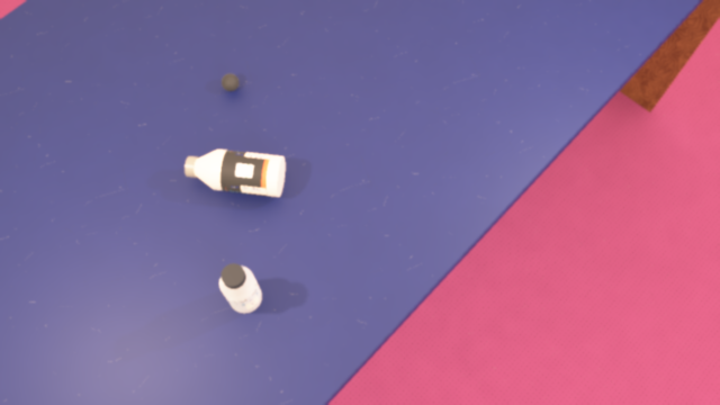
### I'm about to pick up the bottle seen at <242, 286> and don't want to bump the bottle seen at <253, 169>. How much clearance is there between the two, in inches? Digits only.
5

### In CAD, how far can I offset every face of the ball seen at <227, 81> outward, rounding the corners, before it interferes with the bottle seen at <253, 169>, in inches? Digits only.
5

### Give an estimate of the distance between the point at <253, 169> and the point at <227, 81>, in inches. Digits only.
7

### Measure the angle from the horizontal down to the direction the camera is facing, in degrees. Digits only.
66

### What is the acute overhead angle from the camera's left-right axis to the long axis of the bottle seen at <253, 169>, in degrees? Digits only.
7

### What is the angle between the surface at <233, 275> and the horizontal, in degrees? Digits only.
0

